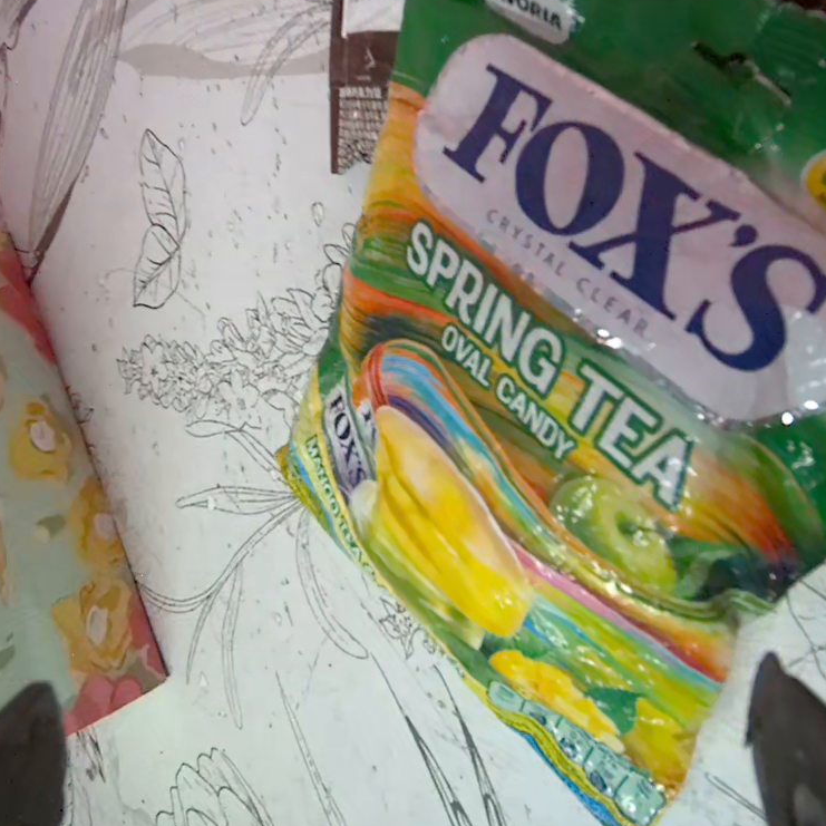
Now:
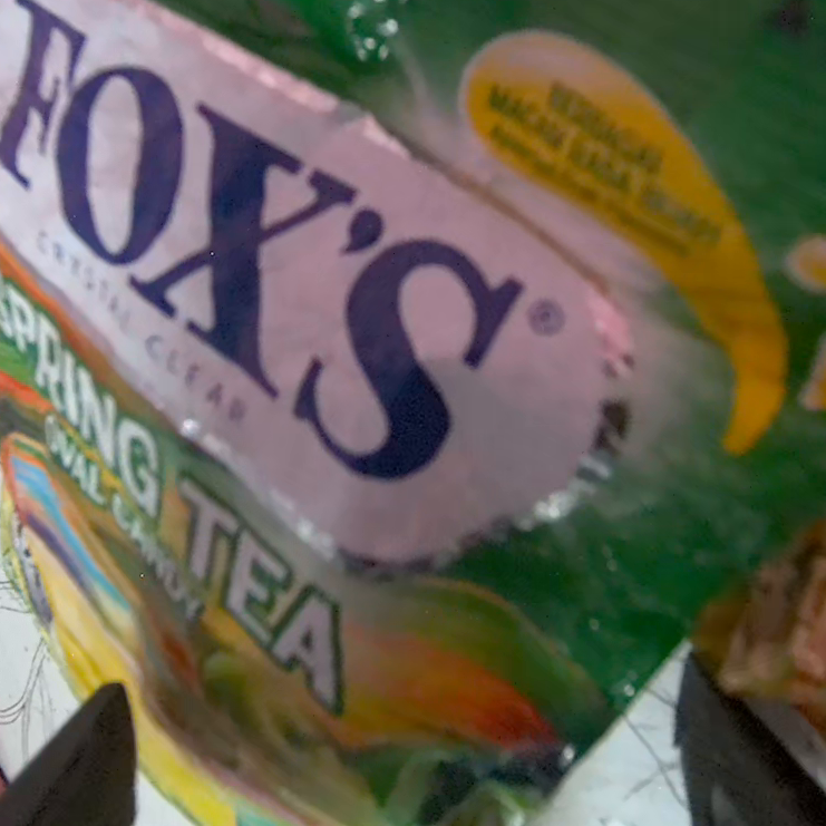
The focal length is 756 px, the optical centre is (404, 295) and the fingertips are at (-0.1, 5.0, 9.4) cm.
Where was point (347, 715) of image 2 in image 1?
[680, 513]
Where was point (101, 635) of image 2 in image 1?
[450, 477]
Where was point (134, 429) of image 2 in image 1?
[544, 335]
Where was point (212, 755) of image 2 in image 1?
[535, 558]
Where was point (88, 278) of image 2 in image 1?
[527, 241]
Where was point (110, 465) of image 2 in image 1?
[508, 359]
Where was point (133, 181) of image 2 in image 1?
[581, 188]
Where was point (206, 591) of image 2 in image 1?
[581, 436]
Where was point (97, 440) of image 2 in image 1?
[499, 342]
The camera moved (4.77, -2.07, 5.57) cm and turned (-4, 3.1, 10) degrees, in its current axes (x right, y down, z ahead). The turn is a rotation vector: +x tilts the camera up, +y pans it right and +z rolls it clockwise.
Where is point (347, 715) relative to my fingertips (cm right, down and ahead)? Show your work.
Same point in image 1: (680, 513)
Lens distortion: small
Corrected for the turn = (680, 513) rotated by (4, -3.1, -10) degrees = (659, 408)
Parallax in x = 659 − 347 = 312 px
Pixels from centre = 659 − 404 = 255 px
Depth = (focal length × move right − pixels from centre × move ahead) ÷ parallax = (756 × 4.77 − 255 × 5.57) ÷ 312 = (3606.12 − 1420.35) ÷ 312 = 2185.77 ÷ 312 = 7.0 cm
Right of the camera ≈ -0.5 cm
Down from the camera ≈ 3.7 cm
From the fingertips = (right, down, depth) − fingertips = (-0.5, 3.7, 7.0) − (-0.1, 5.0, 9.4) = (-0.4, -1.3, -2.4) cm
Between the fingers? no
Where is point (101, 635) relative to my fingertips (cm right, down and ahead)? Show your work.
Same point in image 1: (450, 477)
Lens distortion: small
Corrected for the turn = (450, 477) rotated by (4, -3.1, -10) degrees = (435, 415)
Parallax in x = 435 − 101 = 334 px
Pixels from centre = 435 − 404 = 31 px
Depth = (focal length × move right − pixels from centre × move ahead) ÷ parallax = (756 × 4.77 − 31 × 5.57) ÷ 334 = (3606.12 − 172.67) ÷ 334 = 3433.45 ÷ 334 = 10.3 cm
Right of the camera ≈ -4.1 cm
Down from the camera ≈ 4.3 cm
From the fingertips = (right, down, depth) − fingertips = (-4.1, 4.3, 10.3) − (-0.1, 5.0, 9.4) = (-4.0, -0.7, 0.9) cm
Between the fingers? maybe
